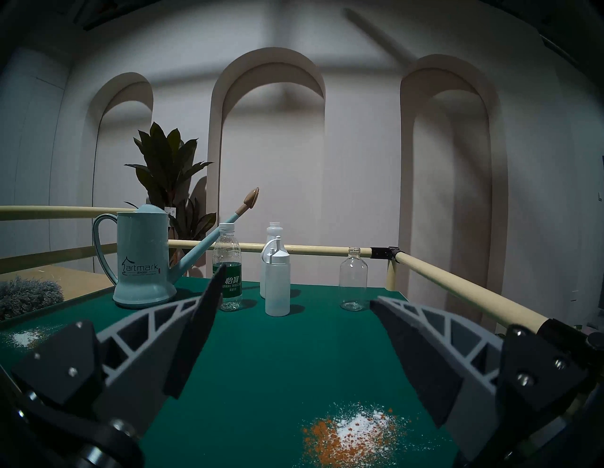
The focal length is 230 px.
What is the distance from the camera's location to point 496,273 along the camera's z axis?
1.468 meters

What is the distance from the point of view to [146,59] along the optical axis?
61.03 inches

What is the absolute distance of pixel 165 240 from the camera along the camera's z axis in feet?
1.668

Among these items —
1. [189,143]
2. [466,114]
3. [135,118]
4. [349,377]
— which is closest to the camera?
[349,377]

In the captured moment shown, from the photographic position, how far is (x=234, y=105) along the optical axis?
170.4 cm

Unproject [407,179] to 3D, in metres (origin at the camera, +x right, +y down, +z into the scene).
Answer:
(0.792, -0.395, 1.617)

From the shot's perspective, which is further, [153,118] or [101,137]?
[101,137]

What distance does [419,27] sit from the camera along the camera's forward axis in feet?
4.501

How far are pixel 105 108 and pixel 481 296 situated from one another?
112.08 inches

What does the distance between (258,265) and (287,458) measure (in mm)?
1588

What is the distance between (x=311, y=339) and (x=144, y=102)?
2.328 metres

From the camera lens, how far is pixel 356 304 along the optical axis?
496mm

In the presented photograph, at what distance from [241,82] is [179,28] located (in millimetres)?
731

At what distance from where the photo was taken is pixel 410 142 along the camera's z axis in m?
1.605

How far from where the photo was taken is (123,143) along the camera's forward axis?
178.5 centimetres

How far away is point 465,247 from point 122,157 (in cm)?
287.8

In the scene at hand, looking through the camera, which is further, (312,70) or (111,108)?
(111,108)

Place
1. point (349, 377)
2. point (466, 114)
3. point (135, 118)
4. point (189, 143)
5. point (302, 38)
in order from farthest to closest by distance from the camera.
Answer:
point (135, 118)
point (466, 114)
point (302, 38)
point (189, 143)
point (349, 377)

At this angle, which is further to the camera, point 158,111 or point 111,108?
point 111,108

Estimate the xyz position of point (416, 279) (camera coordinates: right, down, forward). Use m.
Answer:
(0.869, 0.339, 1.636)

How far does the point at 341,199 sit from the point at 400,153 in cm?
48.4

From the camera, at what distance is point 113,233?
1.822 m

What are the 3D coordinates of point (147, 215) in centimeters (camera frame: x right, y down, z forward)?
(-32.0, -3.9, 46.0)
